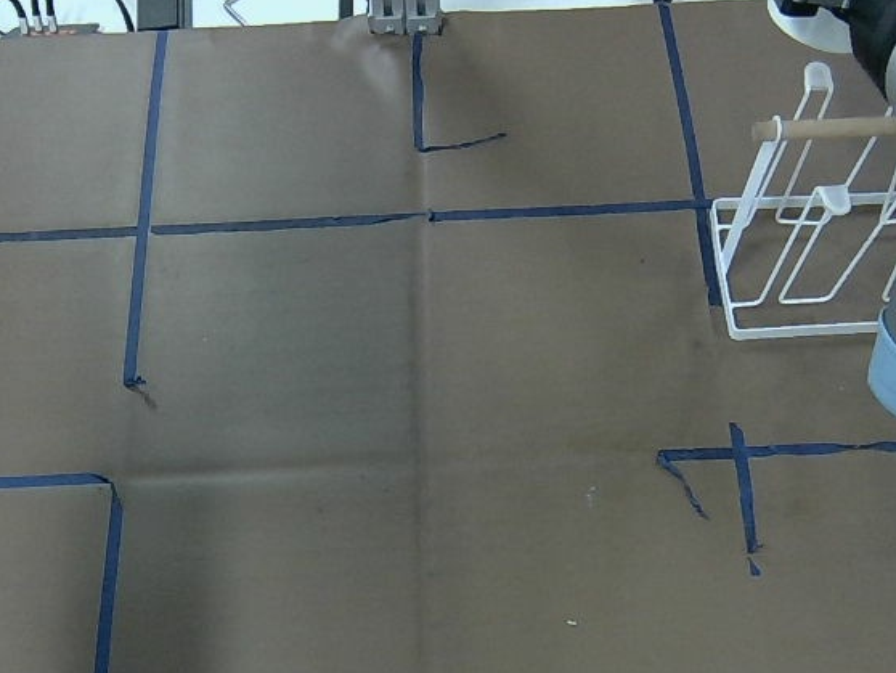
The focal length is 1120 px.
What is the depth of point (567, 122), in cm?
102.2
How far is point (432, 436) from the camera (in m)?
0.894
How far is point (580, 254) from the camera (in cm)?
95.5
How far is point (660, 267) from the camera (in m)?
0.948
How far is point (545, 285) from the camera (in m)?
0.945
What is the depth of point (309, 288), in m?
0.956
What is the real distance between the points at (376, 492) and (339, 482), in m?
0.032
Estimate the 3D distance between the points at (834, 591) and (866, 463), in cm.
11.0
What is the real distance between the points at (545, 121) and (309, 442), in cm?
38.2
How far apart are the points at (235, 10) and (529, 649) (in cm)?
78.8
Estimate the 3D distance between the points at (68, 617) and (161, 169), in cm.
42.7
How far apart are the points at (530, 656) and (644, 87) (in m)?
0.547
